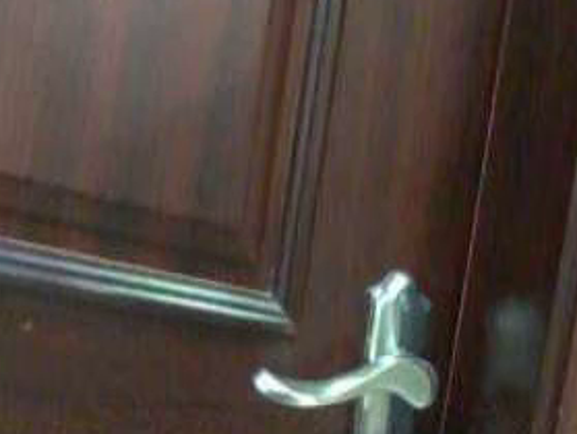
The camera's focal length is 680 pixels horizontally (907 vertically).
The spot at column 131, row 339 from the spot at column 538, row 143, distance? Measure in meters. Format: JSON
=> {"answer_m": 0.253}
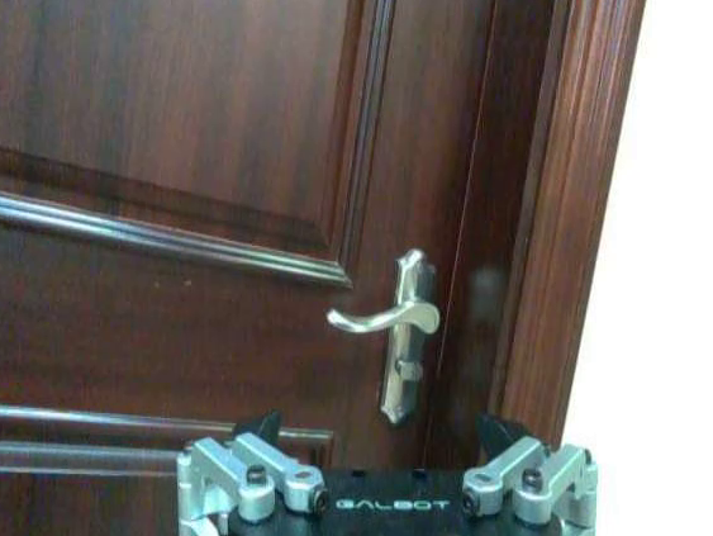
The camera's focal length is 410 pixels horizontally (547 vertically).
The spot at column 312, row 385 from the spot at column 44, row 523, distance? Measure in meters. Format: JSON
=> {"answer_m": 0.255}
